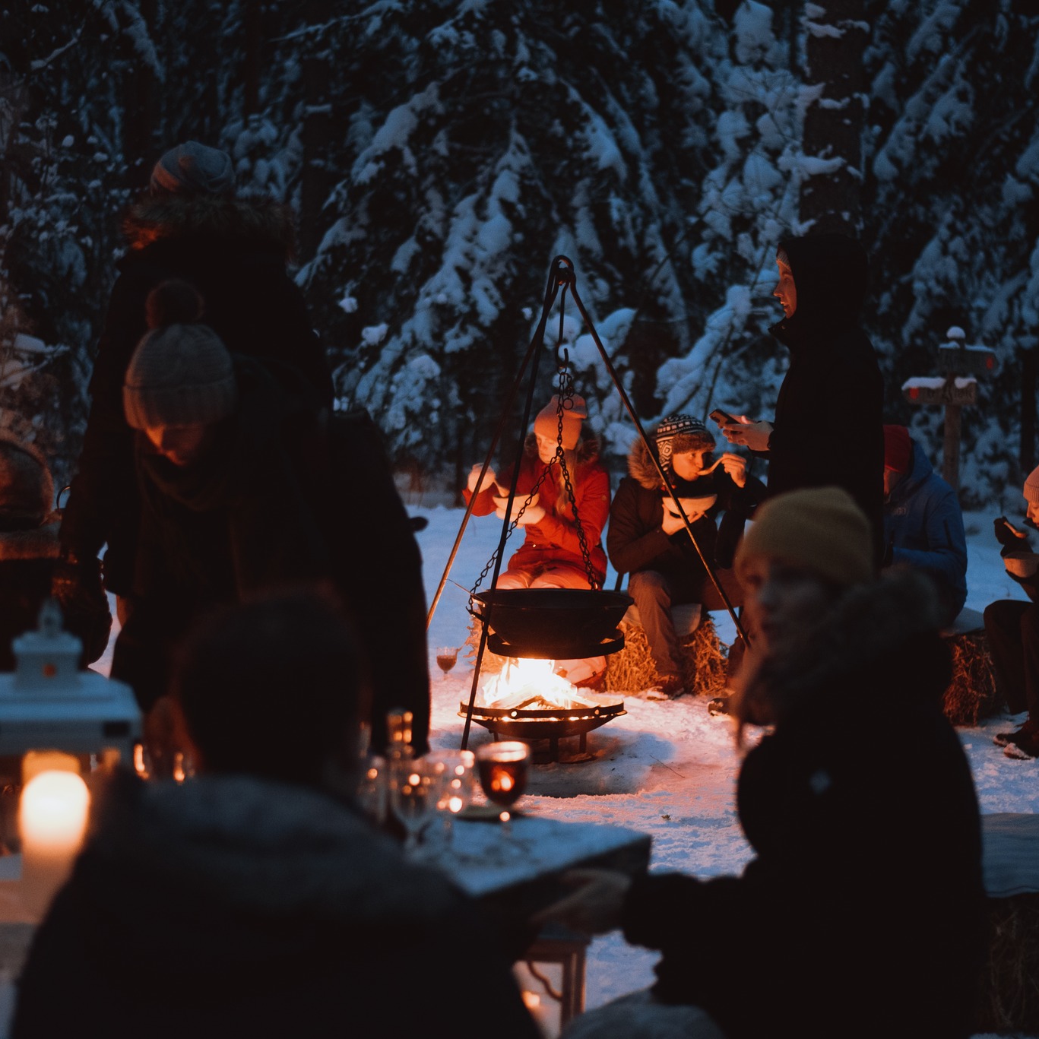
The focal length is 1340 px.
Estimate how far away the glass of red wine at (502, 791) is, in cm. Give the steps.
Edges: (506, 741), (506, 834)
Physical span ≈ 20.1 cm
Span in pixels = 834 - 741 = 93 px
Depth = focal length * physical span / span in pixels = 1340 * 20.1 / 93 = 289.6 cm
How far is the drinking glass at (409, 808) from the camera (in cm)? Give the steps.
Edges: (408, 758), (414, 846)
Physical span ≈ 17.1 cm
Span in pixels = sqrt((414 - 408)^2 + (846 - 758)^2) = 88 px
Depth = focal length * physical span / span in pixels = 1340 * 17.1 / 88 = 260.4 cm
